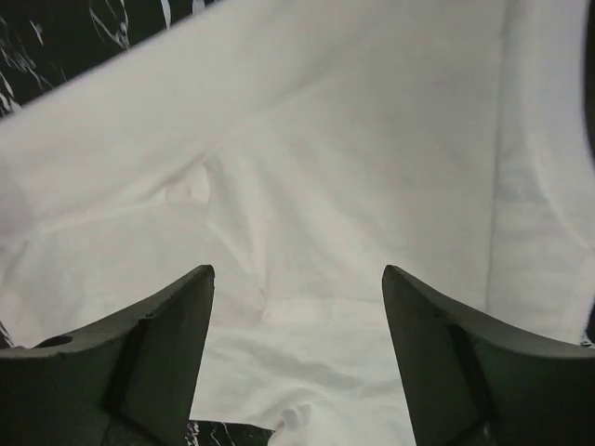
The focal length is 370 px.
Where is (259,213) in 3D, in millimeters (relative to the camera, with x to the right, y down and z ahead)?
(-32, -11, 283)

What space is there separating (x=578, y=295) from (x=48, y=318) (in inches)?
21.00

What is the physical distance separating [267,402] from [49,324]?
0.957 feet

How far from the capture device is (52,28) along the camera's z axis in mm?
300

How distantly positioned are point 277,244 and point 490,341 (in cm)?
22.0

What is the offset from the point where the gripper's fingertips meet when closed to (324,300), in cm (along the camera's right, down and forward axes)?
(2.1, 4.0, 14.3)

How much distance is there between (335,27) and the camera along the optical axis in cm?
23.1

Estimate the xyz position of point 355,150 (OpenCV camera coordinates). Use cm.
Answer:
(3.7, -5.1, 24.5)

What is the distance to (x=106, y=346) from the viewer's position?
7.1 centimetres

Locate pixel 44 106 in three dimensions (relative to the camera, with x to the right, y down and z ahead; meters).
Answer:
(-0.235, -0.110, 0.329)

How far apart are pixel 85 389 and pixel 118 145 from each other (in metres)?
0.29

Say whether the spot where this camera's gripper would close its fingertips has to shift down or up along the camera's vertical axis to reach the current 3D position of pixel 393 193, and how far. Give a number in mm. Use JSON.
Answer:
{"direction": "up", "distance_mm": 42}

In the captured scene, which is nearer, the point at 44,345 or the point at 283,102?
the point at 44,345

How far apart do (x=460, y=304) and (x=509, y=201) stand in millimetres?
158

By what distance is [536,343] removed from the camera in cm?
7.2

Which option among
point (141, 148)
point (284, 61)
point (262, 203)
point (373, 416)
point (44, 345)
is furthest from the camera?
point (373, 416)

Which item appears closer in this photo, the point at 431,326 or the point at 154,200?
the point at 431,326

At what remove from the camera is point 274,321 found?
0.32m

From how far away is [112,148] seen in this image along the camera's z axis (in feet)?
1.03

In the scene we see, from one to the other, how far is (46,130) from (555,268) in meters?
0.43

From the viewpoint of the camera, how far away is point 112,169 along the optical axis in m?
0.32

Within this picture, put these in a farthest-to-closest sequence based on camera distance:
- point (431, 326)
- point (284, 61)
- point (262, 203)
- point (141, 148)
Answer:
point (141, 148)
point (262, 203)
point (284, 61)
point (431, 326)

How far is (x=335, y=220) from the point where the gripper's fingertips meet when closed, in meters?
0.12

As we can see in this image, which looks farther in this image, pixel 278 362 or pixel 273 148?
pixel 278 362

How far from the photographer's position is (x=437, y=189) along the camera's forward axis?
0.24 m

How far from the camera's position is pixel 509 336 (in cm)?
7.7

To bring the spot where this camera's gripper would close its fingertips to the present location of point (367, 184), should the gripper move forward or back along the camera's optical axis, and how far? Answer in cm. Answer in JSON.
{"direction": "forward", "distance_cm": 9.9}
